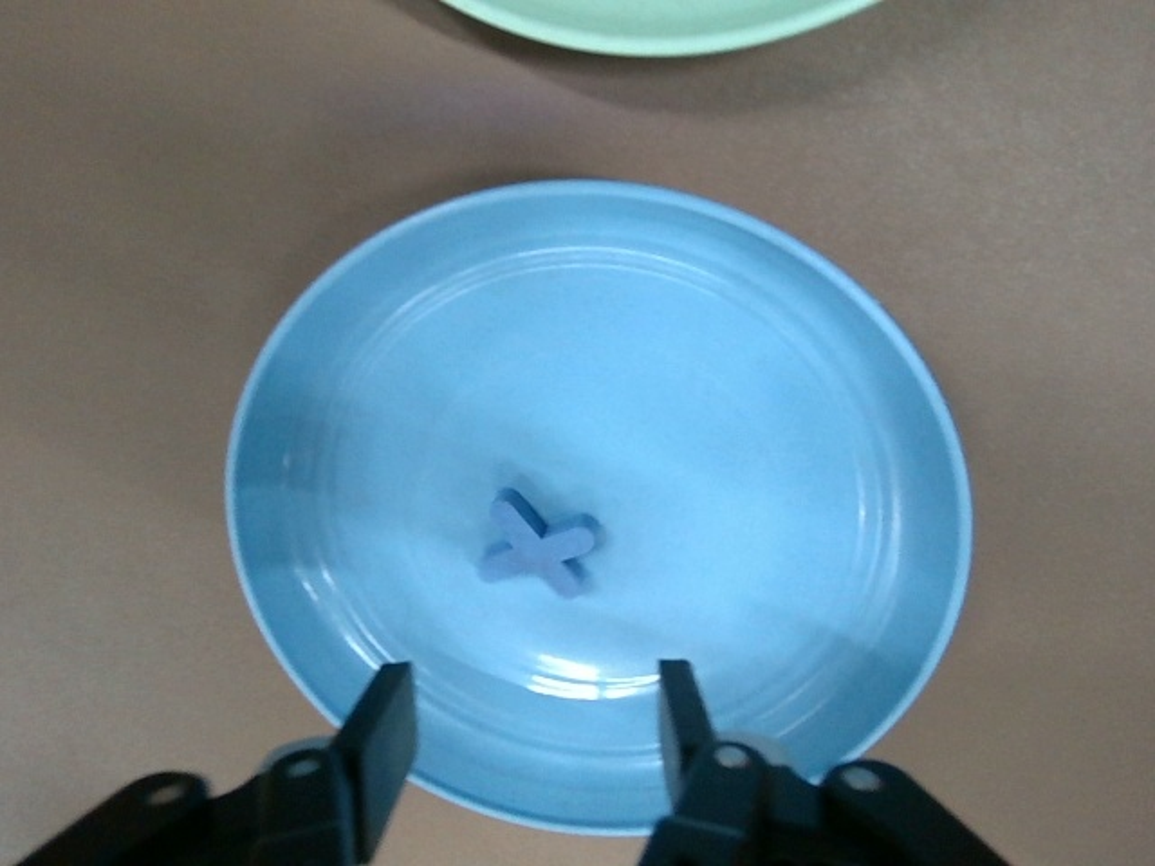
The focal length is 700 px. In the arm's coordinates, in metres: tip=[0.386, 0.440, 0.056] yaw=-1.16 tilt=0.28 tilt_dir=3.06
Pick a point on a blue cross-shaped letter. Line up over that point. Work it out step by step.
Blue cross-shaped letter: at (544, 551)
Spot straight below the gripper: (563, 584)
Gap right in the picture ≈ -0.006 m
Gap up in the picture ≈ 0.011 m
Picture right, in the arm's axes = (cos(yaw), sin(yaw)) = (cos(-1.16), sin(-1.16)) = (0.399, -0.917)
Picture up, in the arm's axes = (-sin(yaw), cos(yaw)) = (0.917, 0.399)
Move = gap right · picture right + gap up · picture up = -0.006 · (0.399, -0.917) + 0.011 · (0.917, 0.399) = (0.008, 0.010) m
Goal = tip + move = (0.386, 0.440) + (0.008, 0.010) = (0.394, 0.450) m
Distance to move = √(0.008² + 0.010²) = 0.013 m
Lined up before moving (within 0.02 m)? 0.013 < 0.02, so yes
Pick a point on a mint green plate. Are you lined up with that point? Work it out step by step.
Mint green plate: at (639, 27)
Spot straight below the gripper: (563, 584)
Gap right in the picture ≈ 0.020 m
Gap up in the picture ≈ 0.141 m
Picture right, in the arm's axes = (cos(yaw), sin(yaw)) = (cos(-1.16), sin(-1.16)) = (0.399, -0.917)
Picture up, in the arm's axes = (-sin(yaw), cos(yaw)) = (0.917, 0.399)
Move = gap right · picture right + gap up · picture up = 0.020 · (0.399, -0.917) + 0.141 · (0.917, 0.399) = (0.137, 0.038) m
Goal = tip + move = (0.386, 0.440) + (0.137, 0.038) = (0.523, 0.478) m
Distance to move = √(0.137² + 0.038²) = 0.142 m
Lined up (within 0.02 m)? 0.142 ≥ 0.02, so no
